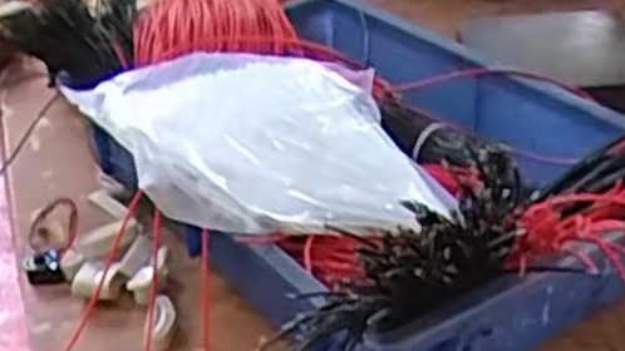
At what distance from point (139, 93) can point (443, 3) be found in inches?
20.47

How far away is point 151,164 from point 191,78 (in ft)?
0.338

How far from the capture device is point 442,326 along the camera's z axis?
1.723 feet

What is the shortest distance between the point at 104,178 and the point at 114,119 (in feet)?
0.516

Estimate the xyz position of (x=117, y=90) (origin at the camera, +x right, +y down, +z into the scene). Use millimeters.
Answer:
(-137, -60, 678)

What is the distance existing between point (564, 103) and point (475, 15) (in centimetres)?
33.4

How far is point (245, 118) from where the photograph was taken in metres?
0.636

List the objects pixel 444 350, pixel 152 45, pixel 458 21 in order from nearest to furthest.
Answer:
pixel 444 350
pixel 152 45
pixel 458 21

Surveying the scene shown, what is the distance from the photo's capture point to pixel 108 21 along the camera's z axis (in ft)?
2.679

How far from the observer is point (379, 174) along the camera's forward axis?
0.634m

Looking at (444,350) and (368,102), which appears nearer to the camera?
(444,350)

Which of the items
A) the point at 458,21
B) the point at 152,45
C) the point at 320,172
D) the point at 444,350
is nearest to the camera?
the point at 444,350

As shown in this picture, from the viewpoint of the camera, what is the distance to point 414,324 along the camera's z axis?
1.709ft

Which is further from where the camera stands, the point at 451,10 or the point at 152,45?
the point at 451,10

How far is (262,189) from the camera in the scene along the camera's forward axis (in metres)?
0.590

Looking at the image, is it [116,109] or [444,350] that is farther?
[116,109]

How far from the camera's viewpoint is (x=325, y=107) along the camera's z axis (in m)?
0.689

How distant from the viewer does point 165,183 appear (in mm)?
597

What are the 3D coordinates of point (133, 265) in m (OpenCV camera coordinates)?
(-0.120, 0.060, 0.650)

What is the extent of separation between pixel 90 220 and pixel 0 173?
0.141 meters

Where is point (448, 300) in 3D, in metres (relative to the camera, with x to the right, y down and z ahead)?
(0.071, 0.065, 0.516)

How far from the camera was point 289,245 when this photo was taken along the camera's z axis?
60.1 centimetres

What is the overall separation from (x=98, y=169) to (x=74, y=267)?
5.22 inches
